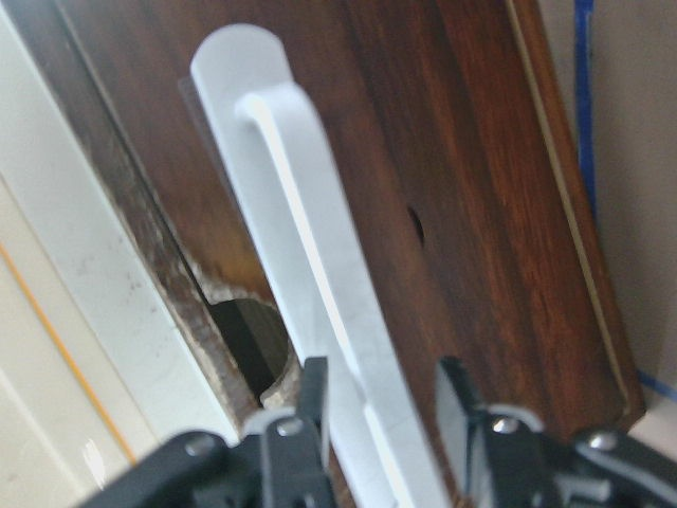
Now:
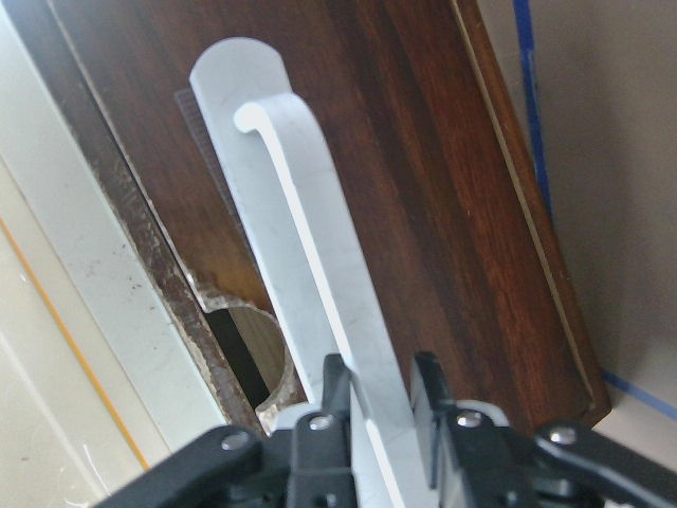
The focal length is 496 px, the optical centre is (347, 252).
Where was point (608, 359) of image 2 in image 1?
[647, 360]
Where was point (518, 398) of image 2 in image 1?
[551, 402]
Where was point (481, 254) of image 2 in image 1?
[517, 248]
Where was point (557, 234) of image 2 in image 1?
[598, 225]
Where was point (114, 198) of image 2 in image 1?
[109, 185]
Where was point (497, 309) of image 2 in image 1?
[532, 308]
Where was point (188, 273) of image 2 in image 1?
[195, 271]
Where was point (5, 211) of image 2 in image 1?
out of view
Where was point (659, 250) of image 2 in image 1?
out of view
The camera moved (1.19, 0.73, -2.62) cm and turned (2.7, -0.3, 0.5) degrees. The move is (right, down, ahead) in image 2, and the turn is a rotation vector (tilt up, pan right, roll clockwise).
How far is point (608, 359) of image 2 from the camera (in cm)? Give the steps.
Same point in image 1: (647, 360)
Lens distortion: small
Corrected for the turn = (647, 360) rotated by (-2.7, 0.3, -0.5) degrees = (655, 382)
Parallax in x = 655 − 608 = 47 px
Pixels from centre = 655 − 347 = 308 px
Depth = (focal length × move right − pixels from centre × move ahead) / parallax = (496 × 1.19 − 308 × (-2.62)) / 47 = (590.24 − (-806.96)) / 47 = 1397.2 / 47 = 29.7 cm
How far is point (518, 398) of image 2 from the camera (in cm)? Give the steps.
Same point in image 1: (551, 402)
Lens distortion: small
Corrected for the turn = (551, 402) rotated by (-2.7, 0.3, -0.5) degrees = (559, 426)
Parallax in x = 559 − 518 = 41 px
Pixels from centre = 559 − 347 = 212 px
Depth = (focal length × move right − pixels from centre × move ahead) / parallax = (496 × 1.19 − 212 × (-2.62)) / 41 = (590.24 − (-555.44)) / 41 = 1145.68 / 41 = 27.9 cm
